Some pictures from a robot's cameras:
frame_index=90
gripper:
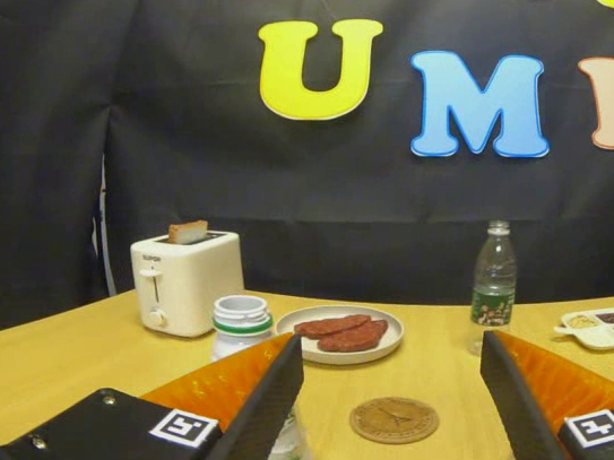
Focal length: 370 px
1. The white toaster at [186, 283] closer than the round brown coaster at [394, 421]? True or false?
false
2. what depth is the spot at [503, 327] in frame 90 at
467 mm
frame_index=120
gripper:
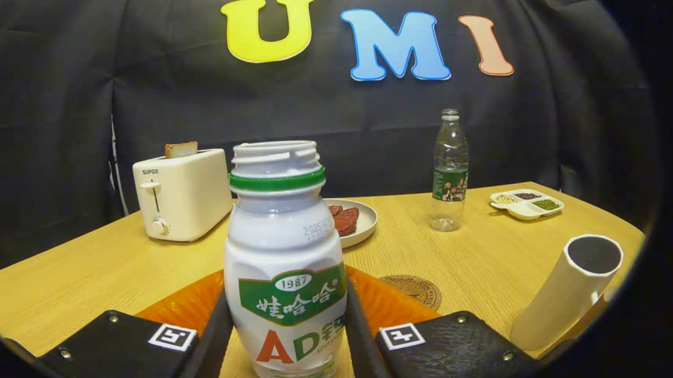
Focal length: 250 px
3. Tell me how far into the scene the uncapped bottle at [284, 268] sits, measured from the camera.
87 mm
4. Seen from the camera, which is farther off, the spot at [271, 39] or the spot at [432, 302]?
the spot at [271, 39]
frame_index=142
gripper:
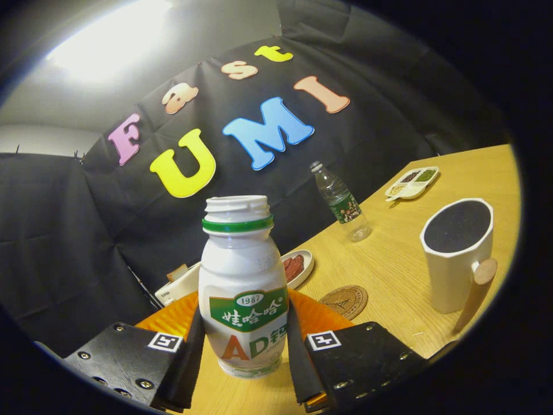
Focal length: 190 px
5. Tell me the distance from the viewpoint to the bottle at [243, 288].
83 mm
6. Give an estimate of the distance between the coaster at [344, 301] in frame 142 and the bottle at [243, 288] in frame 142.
178 mm
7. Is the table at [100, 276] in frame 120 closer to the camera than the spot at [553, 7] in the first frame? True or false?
true
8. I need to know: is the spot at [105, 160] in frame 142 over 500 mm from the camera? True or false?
true
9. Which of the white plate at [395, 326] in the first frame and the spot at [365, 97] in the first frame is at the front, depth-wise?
the white plate at [395, 326] in the first frame
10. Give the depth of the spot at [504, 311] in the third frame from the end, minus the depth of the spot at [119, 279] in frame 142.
-162 mm
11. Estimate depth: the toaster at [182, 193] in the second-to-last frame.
334 mm
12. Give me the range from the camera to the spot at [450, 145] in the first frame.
797 mm
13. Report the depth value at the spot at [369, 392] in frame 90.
417 mm
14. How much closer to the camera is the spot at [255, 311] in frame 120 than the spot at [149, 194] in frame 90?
866 mm
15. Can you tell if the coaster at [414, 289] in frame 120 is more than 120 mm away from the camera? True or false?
true
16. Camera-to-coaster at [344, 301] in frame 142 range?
198 mm
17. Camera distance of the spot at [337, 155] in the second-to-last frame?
747 mm
